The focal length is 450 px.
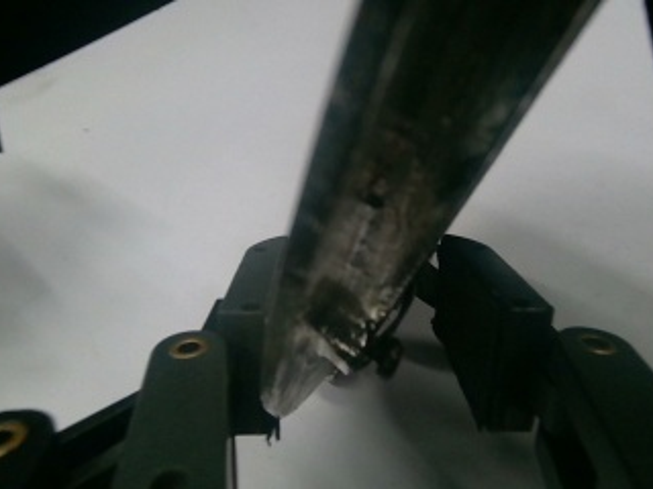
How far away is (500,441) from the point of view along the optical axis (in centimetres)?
12.1

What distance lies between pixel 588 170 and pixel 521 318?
14.4 centimetres

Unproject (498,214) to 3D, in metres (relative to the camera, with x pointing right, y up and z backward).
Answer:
(0.069, 0.012, -0.176)

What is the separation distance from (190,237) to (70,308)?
5.6 cm

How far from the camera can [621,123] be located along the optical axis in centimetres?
20.0

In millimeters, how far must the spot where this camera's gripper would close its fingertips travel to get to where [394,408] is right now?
48

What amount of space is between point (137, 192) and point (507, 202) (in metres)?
0.179

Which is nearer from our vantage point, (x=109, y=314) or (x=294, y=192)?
(x=109, y=314)

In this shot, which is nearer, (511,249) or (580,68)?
(511,249)

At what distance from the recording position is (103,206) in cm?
22.7

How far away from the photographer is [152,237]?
0.669 feet

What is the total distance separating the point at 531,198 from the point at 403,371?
0.092 meters

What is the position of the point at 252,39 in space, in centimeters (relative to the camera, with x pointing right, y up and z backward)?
(-5.7, 15.8, -34.1)

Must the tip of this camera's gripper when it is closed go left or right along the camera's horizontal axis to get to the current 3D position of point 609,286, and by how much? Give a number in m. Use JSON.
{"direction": "right", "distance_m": 0.085}

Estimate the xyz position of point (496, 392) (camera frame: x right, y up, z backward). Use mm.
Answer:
(29, -25, -75)

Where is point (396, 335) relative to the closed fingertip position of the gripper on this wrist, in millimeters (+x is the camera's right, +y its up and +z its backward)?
(14, -24, -36)

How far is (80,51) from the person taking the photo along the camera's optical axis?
383mm

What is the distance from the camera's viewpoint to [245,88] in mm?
288

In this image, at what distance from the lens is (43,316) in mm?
182

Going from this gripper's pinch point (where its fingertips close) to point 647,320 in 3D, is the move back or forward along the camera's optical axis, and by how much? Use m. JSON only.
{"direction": "forward", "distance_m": 0.024}

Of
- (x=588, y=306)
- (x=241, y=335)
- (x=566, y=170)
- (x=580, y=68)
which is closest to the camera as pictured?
(x=241, y=335)

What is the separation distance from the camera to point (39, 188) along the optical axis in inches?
9.77

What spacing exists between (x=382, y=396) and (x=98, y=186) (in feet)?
0.628

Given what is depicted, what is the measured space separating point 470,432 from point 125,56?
1.233ft

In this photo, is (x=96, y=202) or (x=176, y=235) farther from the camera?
(x=96, y=202)

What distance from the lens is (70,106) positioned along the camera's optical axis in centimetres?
31.3

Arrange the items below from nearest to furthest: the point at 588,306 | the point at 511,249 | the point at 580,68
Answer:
the point at 588,306 < the point at 511,249 < the point at 580,68
